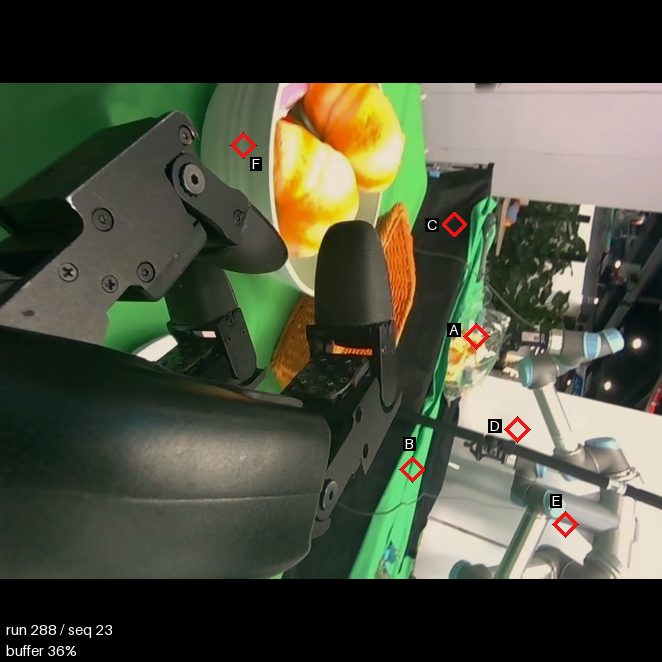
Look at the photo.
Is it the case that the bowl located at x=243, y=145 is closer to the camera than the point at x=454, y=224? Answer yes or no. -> Yes.
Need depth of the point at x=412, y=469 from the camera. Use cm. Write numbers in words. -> Ninety-five centimetres.
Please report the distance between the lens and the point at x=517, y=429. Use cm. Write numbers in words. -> One hundred ninety centimetres.
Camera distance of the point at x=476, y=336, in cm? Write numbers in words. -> One hundred five centimetres.
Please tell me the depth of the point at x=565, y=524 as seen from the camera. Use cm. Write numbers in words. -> One hundred fifty-four centimetres.
